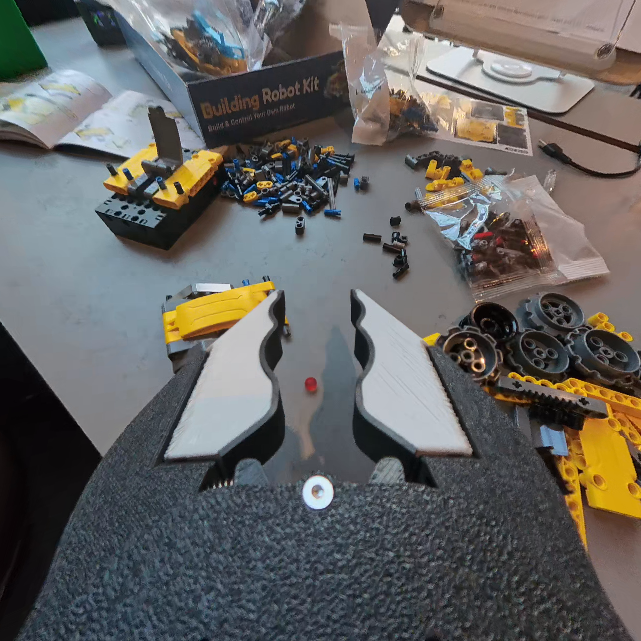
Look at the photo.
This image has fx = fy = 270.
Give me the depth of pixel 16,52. 37.2 centimetres
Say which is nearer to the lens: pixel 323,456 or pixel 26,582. pixel 323,456
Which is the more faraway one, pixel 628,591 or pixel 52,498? pixel 52,498
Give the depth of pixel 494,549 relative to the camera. 4.5 centimetres
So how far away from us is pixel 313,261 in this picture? 22.8 centimetres
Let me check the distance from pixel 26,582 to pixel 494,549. 30.7 centimetres
